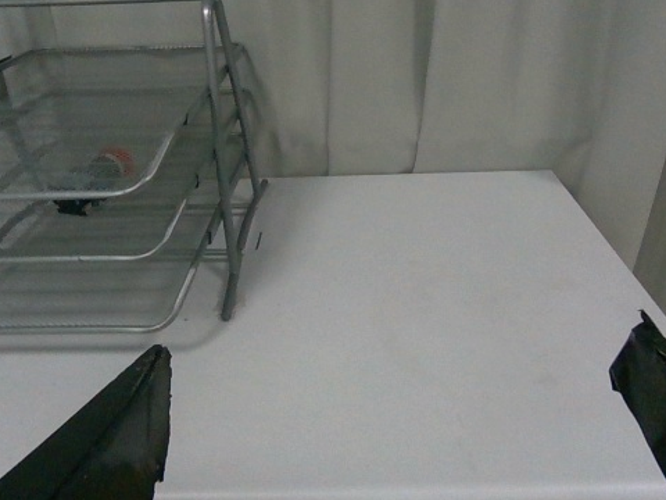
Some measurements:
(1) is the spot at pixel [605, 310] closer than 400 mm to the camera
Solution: No.
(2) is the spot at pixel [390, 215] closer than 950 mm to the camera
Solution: Yes.
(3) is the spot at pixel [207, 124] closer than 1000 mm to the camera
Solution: Yes.
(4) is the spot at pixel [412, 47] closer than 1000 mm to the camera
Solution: Yes.
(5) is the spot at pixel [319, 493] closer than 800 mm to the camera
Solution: Yes.
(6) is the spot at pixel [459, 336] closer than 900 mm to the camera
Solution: Yes.
